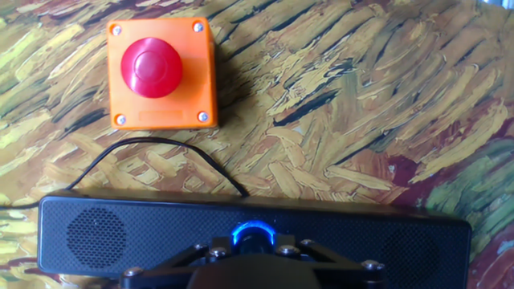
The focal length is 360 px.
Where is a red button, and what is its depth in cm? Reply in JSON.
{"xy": [150, 59], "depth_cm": 23.4}
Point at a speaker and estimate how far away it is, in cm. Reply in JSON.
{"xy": [113, 229], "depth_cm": 26.8}
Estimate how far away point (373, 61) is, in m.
0.323
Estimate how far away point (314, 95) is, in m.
0.323
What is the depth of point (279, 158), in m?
0.322
